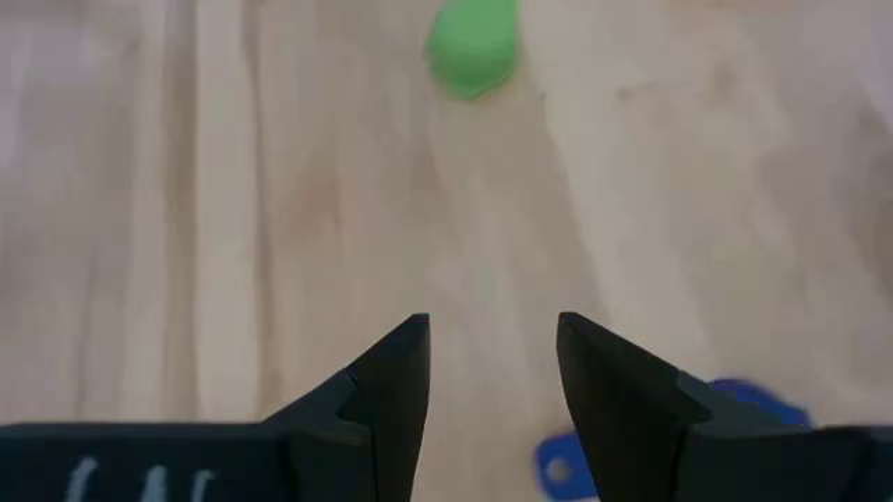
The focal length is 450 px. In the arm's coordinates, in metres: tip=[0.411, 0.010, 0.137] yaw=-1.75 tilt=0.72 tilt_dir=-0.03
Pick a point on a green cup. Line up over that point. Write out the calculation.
Green cup: pixel (473, 43)
Going straight down, the gripper lands at: (502, 380)
Offset right in the image ~ -0.009 m
Offset up in the image ~ 0.196 m
Image right, in the arm's axes = (cos(yaw), sin(yaw)) = (cos(-1.75), sin(-1.75)) = (-0.178, -0.984)
Image up, in the arm's axes = (-sin(yaw), cos(yaw)) = (0.984, -0.178)
Move = offset right * image right + offset up * image up = -0.009 * (-0.178, -0.984) + 0.196 * (0.984, -0.178) = (0.194, -0.026) m
Target = tip + move = (0.411, 0.010) + (0.194, -0.026) = (0.605, -0.016) m
Length of the move = sqrt(0.194**2 + (-0.026)**2) = 0.196 m
Already lined up (within 0.02 m)? 0.196 >= 0.02, so no
